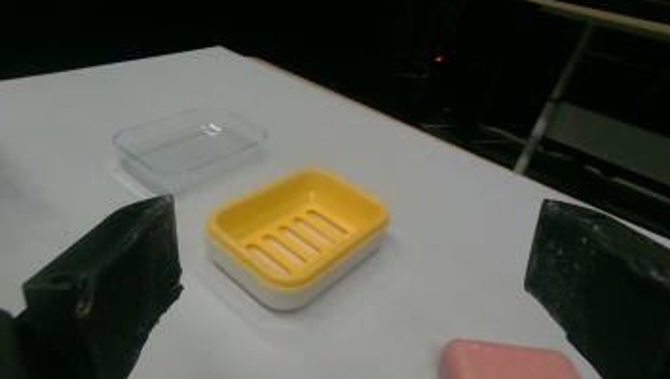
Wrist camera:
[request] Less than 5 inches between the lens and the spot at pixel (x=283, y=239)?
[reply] nope
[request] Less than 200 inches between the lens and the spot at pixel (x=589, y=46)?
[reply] yep
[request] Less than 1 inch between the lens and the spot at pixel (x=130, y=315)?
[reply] nope
